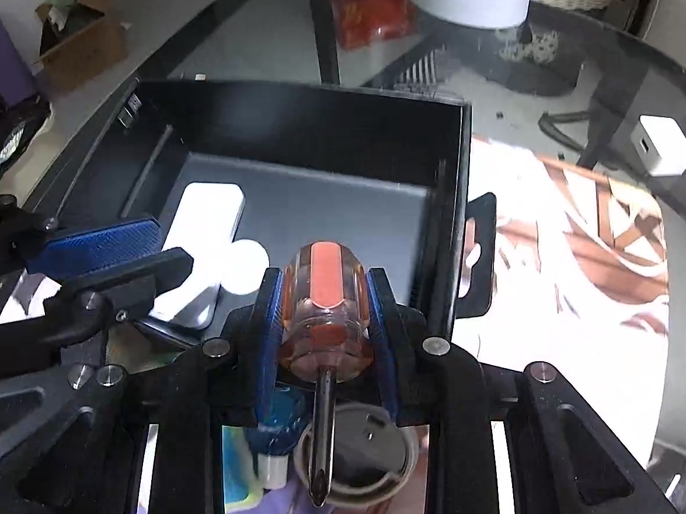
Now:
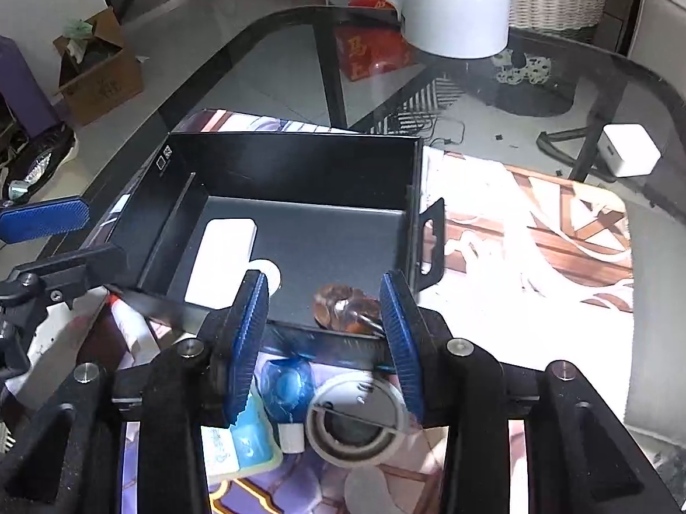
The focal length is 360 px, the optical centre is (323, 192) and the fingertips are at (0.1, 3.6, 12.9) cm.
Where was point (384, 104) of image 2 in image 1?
[381, 73]
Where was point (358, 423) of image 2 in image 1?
[360, 462]
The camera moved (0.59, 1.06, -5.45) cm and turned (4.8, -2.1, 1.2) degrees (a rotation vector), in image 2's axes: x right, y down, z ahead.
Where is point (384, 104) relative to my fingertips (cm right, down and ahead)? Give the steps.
In image 1: (381, 73)
Lens distortion: small
With the camera's turn undone = (381, 73) rotated by (-4.8, 2.1, -1.2) degrees = (391, 104)
Disparity in x = 391 - 384 = 7 px, too small to triangulate
Estimated depth ~ 34.2 cm
Right of the camera ~ 6.0 cm
Down from the camera ~ -8.7 cm
Offset = (right, down, depth) - fingertips = (6.0, -8.7, 34.2) - (0.1, 3.6, 12.9) = (5.9, -12.3, 21.3) cm
Between the fingers? no
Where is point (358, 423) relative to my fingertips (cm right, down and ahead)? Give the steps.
In image 1: (360, 462)
Lens distortion: too large to triangulate
Estimated depth ~ 15.6 cm
Right of the camera ~ 1.8 cm
Down from the camera ~ 11.8 cm
Offset = (right, down, depth) - fingertips = (1.8, 11.8, 15.6) - (0.1, 3.6, 12.9) = (1.7, 8.2, 2.7) cm
Between the fingers? no
